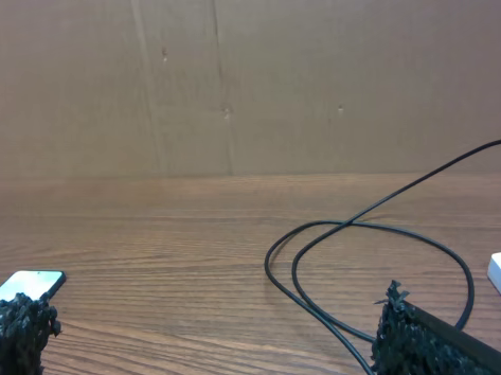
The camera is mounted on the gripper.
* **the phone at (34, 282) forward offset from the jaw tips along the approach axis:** 25.9 cm
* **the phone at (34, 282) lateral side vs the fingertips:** Left
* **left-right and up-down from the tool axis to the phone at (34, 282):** Left 22.4 cm / down 20.5 cm
